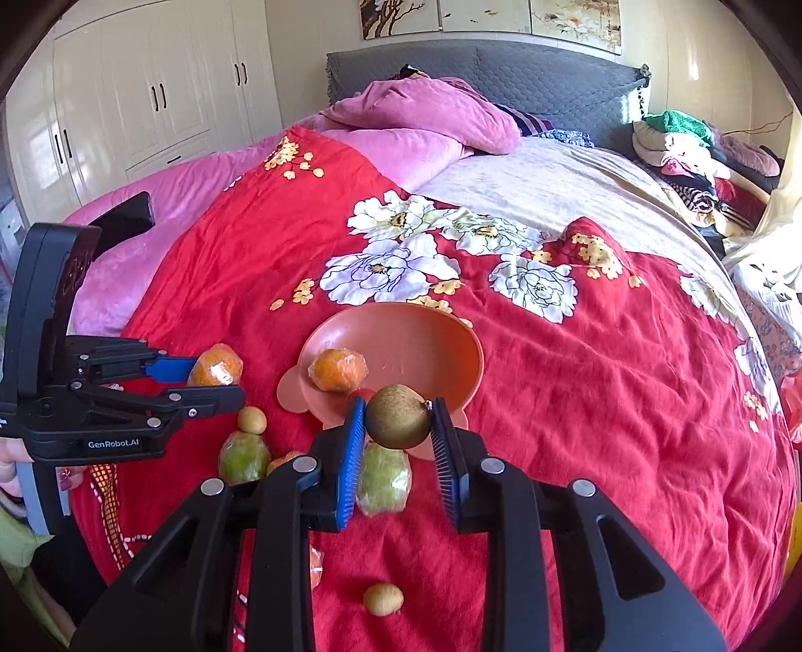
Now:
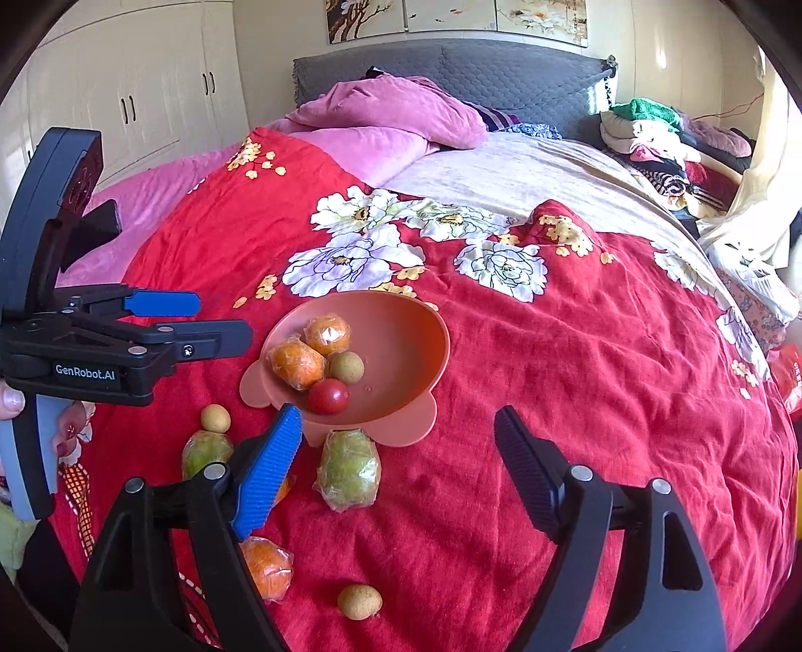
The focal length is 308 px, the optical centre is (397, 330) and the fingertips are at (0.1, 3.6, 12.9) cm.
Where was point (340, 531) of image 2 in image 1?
[370, 534]
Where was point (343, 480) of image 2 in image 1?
[377, 488]
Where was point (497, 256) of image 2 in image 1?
[531, 274]
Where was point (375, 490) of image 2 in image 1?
[405, 498]
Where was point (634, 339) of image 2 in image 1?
[655, 366]
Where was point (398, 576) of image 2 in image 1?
[421, 577]
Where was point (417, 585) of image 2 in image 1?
[438, 586]
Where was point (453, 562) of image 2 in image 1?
[471, 567]
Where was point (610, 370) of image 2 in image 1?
[629, 397]
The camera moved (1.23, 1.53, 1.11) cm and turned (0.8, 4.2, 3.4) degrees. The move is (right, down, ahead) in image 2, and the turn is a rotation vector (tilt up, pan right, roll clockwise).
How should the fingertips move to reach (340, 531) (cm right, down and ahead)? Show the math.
In image 1: (370, 534)
Lens distortion: too large to triangulate
Depth by eye ~ 15.2 cm
Right of the camera ~ -3.4 cm
Down from the camera ~ 11.9 cm
From the fingertips = (right, down, depth) - fingertips = (-3.4, 11.9, 15.2) - (0.1, 3.6, 12.9) = (-3.5, 8.3, 2.3) cm
Between the fingers? no
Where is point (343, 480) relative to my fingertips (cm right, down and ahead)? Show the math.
In image 1: (377, 488)
Lens distortion: too large to triangulate
Depth by eye ~ 15.7 cm
Right of the camera ~ -3.0 cm
Down from the camera ~ 8.4 cm
From the fingertips = (right, down, depth) - fingertips = (-3.0, 8.4, 15.7) - (0.1, 3.6, 12.9) = (-3.1, 4.8, 2.8) cm
Between the fingers? no
